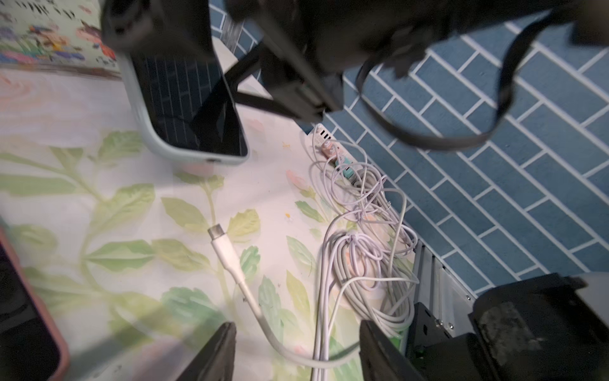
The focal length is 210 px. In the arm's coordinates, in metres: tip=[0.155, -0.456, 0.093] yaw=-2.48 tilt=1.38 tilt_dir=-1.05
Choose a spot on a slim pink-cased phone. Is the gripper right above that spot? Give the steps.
Slim pink-cased phone: pixel (60, 347)
Going straight down, the gripper lands at: (224, 373)
Offset right in the picture ≈ -0.087 m
Offset up in the picture ≈ -0.003 m
Picture right, in the arm's axes = (cos(yaw), sin(yaw)) = (cos(-2.48), sin(-2.48)) = (-0.789, -0.614)
Picture up, in the arm's axes = (-sin(yaw), cos(yaw)) = (0.614, -0.789)
Move = offset right × picture right + offset up × picture up = -0.087 × (-0.789, -0.614) + (-0.003) × (0.614, -0.789) = (0.067, 0.056) m
Goal = tip + move = (0.155, -0.456) + (0.067, 0.056) = (0.222, -0.400) m
Distance to move = √(0.067² + 0.056²) = 0.087 m
Lined up (within 0.02 m)? 0.087 ≥ 0.02, so no
